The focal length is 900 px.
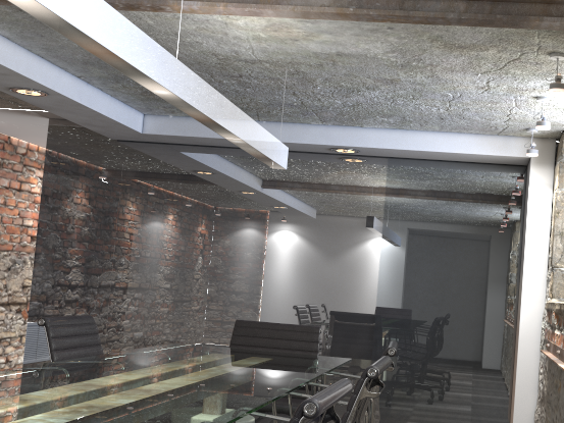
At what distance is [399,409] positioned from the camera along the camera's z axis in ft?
20.6

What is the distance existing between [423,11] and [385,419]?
3748mm

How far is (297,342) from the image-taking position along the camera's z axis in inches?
190

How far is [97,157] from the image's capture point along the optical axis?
274 inches

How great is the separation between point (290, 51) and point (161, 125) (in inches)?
90.7

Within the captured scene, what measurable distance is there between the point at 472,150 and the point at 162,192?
7.65 ft

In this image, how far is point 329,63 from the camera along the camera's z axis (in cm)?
448

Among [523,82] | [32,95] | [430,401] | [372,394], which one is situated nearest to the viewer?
[372,394]

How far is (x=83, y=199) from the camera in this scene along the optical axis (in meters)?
6.95

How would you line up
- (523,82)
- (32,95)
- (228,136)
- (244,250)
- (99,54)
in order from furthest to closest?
(244,250) → (32,95) → (523,82) → (228,136) → (99,54)

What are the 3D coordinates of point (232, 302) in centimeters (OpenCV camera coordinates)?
(-36, 66, 664)

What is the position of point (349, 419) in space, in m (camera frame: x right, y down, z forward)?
(0.20, 0.61, 2.62)

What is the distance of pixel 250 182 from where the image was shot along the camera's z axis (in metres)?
6.69

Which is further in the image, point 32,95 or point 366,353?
point 366,353

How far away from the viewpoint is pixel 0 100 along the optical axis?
6.38 meters

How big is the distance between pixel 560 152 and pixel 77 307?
3678mm

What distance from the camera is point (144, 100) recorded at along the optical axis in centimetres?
595

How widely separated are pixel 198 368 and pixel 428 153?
313 centimetres

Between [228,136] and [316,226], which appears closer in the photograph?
[228,136]

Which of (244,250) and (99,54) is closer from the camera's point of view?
(99,54)

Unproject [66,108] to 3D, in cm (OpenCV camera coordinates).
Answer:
(-131, -63, 573)

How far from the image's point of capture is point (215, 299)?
667 cm

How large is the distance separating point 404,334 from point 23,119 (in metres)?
3.12
